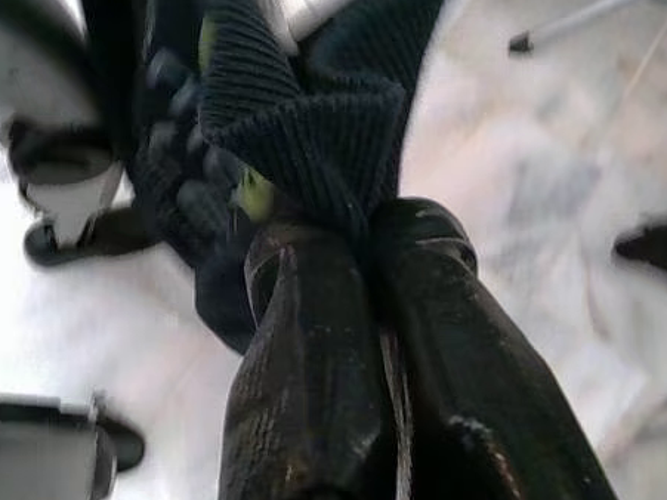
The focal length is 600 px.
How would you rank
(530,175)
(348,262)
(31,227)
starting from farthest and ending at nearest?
1. (530,175)
2. (31,227)
3. (348,262)

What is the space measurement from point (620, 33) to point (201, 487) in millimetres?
959

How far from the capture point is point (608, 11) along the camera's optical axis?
2.903ft

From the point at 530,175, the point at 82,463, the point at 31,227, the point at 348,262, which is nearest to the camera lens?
the point at 348,262

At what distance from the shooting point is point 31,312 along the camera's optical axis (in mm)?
716

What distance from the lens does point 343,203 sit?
8.1 centimetres

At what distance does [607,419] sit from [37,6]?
0.84 metres

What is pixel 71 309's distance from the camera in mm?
726

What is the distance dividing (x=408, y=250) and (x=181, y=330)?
0.70 meters

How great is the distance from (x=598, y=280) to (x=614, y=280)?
0.087ft

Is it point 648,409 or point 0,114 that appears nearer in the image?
point 0,114

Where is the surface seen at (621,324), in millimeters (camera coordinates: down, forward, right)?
(110, 888, 422)

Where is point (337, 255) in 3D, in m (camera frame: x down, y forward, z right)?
(0.001, 0.075, 0.000)

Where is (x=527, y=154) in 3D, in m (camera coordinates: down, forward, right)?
(-0.145, 0.928, 0.295)

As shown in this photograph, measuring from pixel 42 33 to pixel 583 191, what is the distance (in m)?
0.81

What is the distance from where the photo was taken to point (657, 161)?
96.9 cm

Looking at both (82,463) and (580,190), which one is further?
(580,190)

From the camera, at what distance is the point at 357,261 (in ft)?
0.26

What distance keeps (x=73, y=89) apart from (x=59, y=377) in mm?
451

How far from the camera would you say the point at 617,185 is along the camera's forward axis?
94.4cm

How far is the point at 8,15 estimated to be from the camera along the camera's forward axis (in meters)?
0.30

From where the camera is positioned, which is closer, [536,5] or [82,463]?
[82,463]

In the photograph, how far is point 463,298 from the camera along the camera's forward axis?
68 millimetres
